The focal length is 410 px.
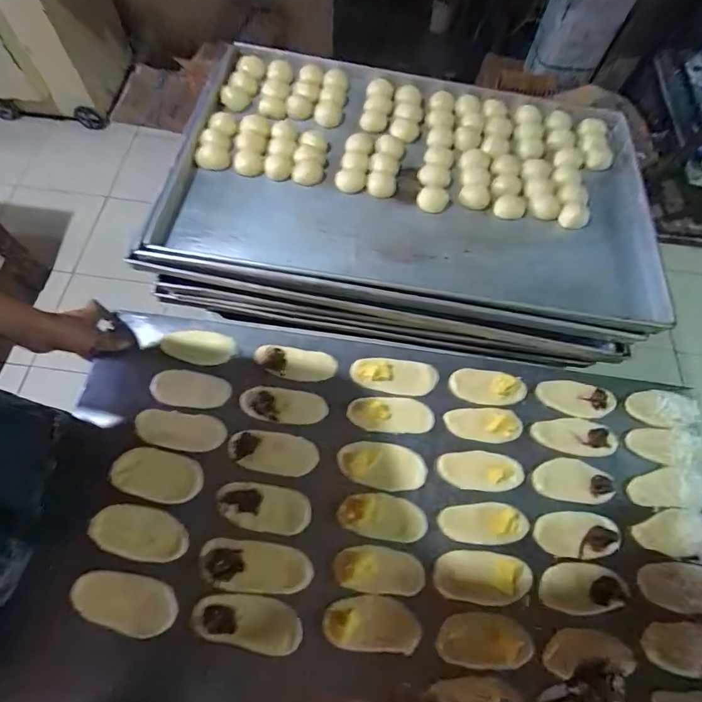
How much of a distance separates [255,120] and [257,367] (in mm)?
411

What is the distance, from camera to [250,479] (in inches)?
20.82

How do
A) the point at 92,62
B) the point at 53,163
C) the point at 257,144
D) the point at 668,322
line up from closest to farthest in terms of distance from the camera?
the point at 668,322 < the point at 257,144 < the point at 92,62 < the point at 53,163

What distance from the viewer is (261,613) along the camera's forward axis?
0.477 meters

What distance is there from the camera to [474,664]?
0.470 meters

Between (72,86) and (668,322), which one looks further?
(72,86)

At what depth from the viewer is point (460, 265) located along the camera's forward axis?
1.978ft

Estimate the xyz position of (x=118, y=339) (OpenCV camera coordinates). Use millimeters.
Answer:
(-342, -17, 581)

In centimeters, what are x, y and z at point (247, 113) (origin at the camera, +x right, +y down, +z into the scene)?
(-17.5, -40.0, 67.1)

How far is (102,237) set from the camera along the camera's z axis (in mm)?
1604

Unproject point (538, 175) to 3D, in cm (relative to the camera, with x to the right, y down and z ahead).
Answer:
(30.9, -29.1, 68.0)

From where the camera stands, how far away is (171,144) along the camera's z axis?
170.4 centimetres

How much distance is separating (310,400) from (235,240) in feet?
0.862

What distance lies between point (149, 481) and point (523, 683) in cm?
49.5

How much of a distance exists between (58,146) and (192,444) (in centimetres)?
180.3

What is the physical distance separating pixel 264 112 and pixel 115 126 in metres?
1.425

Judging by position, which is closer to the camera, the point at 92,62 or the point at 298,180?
the point at 298,180

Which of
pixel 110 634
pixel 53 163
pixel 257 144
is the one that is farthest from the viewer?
pixel 53 163

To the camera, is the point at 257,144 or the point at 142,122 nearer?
the point at 257,144

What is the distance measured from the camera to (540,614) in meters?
0.494

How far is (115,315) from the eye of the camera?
1.953ft

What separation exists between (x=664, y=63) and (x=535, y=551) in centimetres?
224.3

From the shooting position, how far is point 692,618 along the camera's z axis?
0.502m
